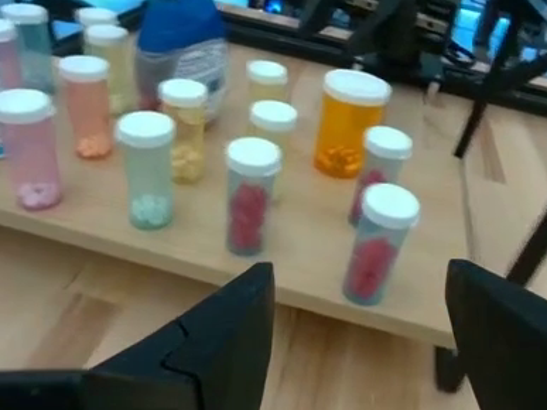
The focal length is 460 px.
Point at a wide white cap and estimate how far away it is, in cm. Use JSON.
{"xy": [390, 207], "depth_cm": 20.6}
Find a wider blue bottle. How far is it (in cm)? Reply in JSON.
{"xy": [180, 51], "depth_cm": 30.0}
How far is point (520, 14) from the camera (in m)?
0.313
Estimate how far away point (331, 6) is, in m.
0.439
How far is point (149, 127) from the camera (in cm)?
22.5
